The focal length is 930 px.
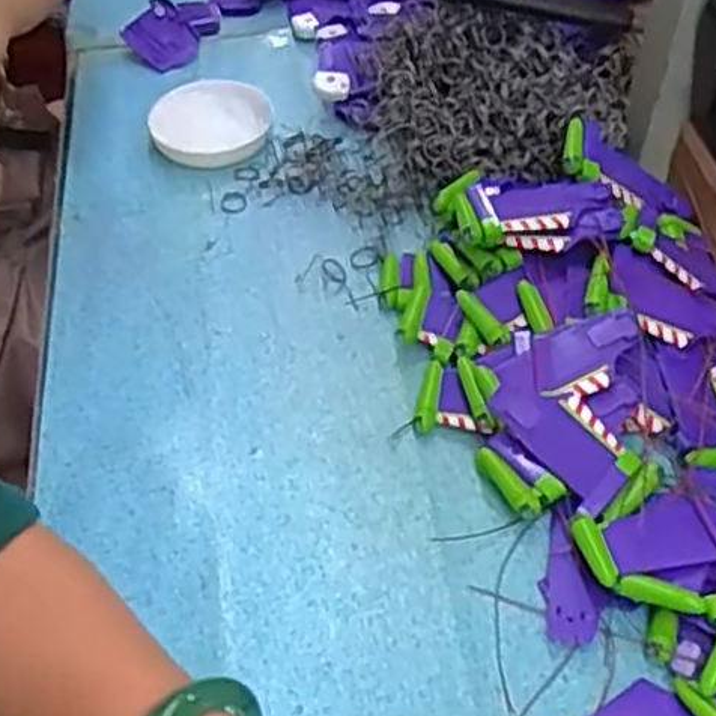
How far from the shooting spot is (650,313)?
530 mm

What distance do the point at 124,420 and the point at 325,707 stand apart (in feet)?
0.661

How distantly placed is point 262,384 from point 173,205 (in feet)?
0.600

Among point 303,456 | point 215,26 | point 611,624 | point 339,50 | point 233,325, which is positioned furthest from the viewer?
point 215,26

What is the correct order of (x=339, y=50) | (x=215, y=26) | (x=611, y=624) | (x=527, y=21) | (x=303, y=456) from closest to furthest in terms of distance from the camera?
(x=611, y=624), (x=303, y=456), (x=527, y=21), (x=339, y=50), (x=215, y=26)

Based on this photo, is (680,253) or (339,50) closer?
(680,253)

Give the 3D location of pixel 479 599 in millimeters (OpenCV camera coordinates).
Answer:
(59, 119, 461)

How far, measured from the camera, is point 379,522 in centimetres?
49.0

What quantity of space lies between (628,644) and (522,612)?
0.050 meters

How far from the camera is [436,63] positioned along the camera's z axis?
644mm

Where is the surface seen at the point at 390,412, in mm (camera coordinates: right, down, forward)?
(18, 31, 533)

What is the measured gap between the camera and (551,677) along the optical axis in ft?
1.429

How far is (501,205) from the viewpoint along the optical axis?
549mm

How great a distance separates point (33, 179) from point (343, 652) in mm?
621

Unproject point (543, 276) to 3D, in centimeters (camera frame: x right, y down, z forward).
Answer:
(10.7, -4.7, 53.7)

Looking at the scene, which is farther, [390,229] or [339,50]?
[339,50]

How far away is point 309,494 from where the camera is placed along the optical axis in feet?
1.645

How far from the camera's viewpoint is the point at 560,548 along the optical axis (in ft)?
1.537

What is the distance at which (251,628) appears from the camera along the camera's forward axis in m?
0.452

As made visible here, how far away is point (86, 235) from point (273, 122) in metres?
0.163

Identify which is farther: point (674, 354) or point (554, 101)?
point (554, 101)

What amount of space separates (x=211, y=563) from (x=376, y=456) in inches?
4.23

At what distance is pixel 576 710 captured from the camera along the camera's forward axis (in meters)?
0.426
